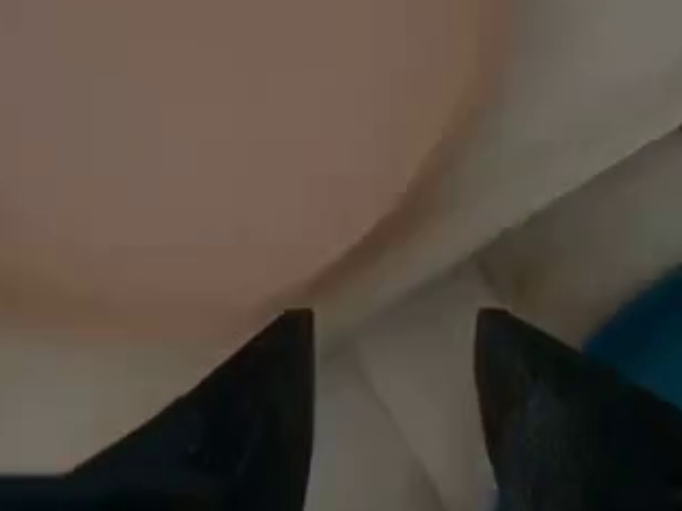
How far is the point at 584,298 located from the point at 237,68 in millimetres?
122

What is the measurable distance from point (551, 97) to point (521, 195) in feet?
0.088

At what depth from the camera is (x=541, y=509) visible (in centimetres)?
8.2

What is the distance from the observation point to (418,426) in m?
0.221

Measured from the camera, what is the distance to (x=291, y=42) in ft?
0.620

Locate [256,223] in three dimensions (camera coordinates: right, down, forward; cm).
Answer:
(-2.2, -0.8, 18.4)

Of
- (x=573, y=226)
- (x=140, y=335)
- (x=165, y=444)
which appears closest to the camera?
(x=165, y=444)

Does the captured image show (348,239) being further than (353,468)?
No

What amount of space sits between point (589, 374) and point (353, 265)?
9.5 centimetres

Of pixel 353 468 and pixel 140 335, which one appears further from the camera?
pixel 353 468

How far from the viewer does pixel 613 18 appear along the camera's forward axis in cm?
18.1

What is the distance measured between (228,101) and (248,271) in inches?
1.88

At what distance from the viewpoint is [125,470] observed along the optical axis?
6.1 cm

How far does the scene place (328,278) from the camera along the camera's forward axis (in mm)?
171

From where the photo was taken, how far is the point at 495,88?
0.181 m

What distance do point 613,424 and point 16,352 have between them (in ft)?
0.581

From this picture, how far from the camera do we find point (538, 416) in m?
0.081

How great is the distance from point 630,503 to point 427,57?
136 mm

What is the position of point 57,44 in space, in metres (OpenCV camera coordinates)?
(-0.084, -0.062, 0.206)

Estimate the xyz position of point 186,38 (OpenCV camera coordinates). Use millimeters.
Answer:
(-44, -62, 197)

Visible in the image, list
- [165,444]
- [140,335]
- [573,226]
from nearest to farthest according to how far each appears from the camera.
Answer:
[165,444] < [140,335] < [573,226]

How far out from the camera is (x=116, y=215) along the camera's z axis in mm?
195

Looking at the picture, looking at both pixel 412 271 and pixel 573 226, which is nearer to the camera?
pixel 412 271
